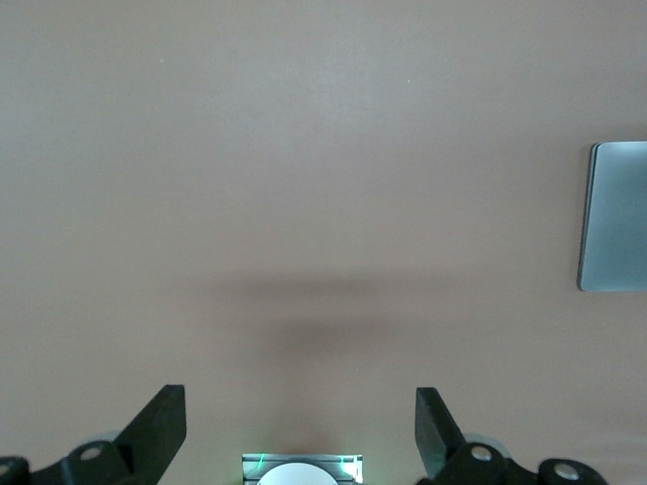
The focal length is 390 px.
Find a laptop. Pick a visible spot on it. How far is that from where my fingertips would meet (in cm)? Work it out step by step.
Where the fingertips would meet: pixel (302, 394), depth ≈ 16.4 cm
Laptop: pixel (615, 217), depth ≈ 54.1 cm
Ahead = object depth - fingertip depth = 54.1 - 16.4 = 37.7 cm
Right of the fingertips ≈ 41.3 cm
Down from the fingertips ≈ -10.3 cm
Straight-line distance = √(ahead² + right² + down²) = √(37.7² + 41.3² + (-10.3)²) = 56.9 cm
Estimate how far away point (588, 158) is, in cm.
53.2
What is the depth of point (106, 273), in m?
0.57
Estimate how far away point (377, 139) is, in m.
0.53
